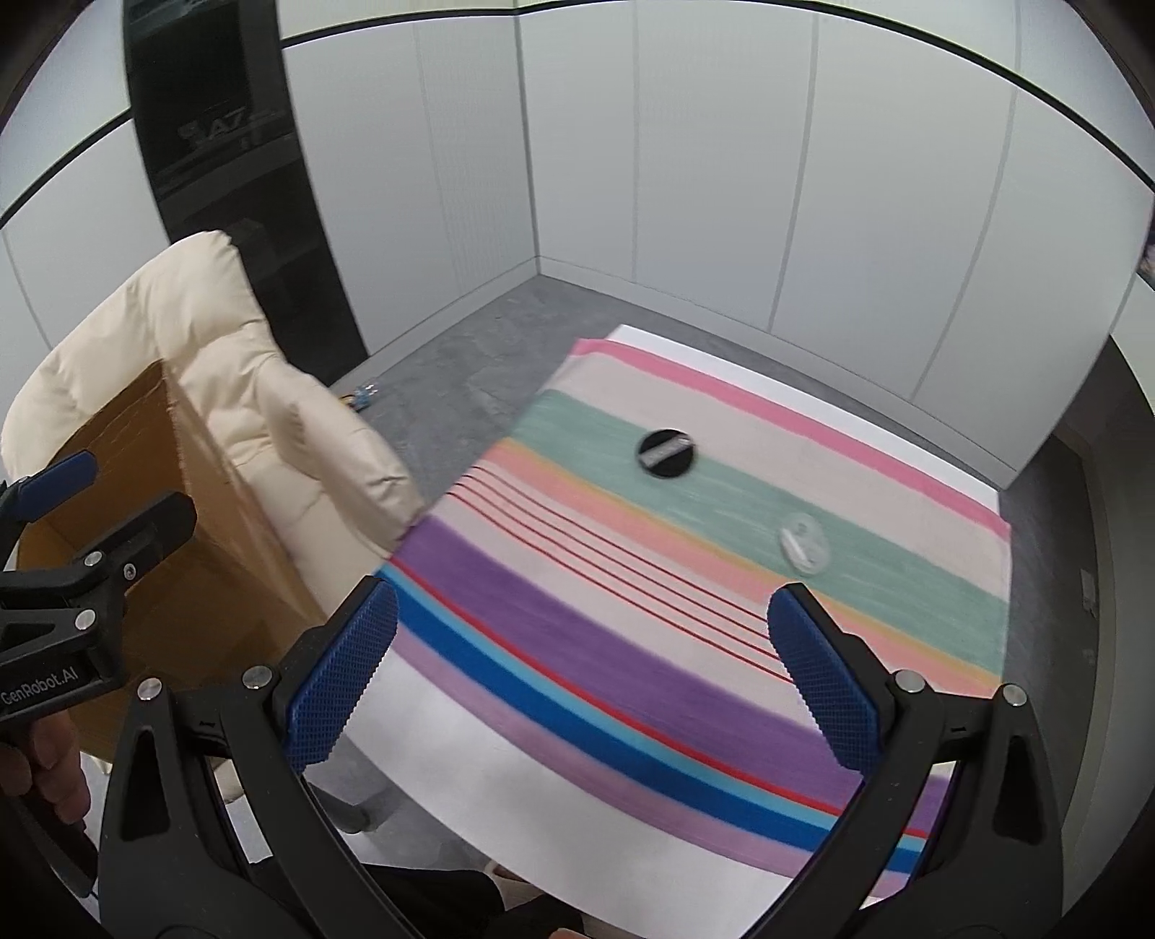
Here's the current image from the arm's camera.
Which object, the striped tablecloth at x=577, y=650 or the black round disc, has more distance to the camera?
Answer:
black round disc
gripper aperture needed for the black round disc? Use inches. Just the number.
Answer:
2.2
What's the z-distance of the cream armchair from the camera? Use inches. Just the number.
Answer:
18.0
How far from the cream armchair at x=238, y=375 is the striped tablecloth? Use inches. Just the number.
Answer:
21.2
